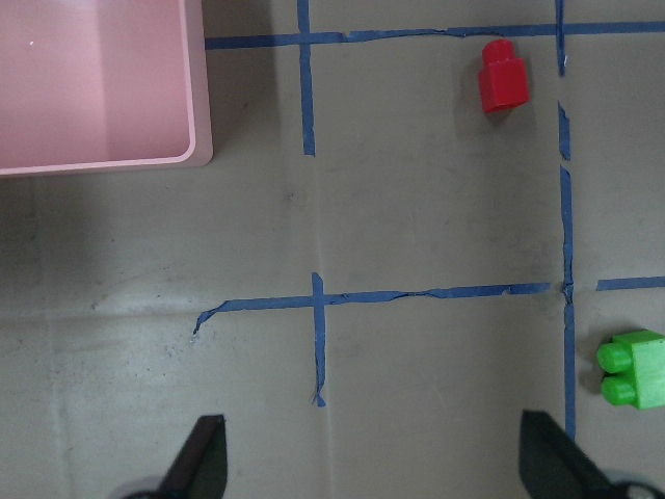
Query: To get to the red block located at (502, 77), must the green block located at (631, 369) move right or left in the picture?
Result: left
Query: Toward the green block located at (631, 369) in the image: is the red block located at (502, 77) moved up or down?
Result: down
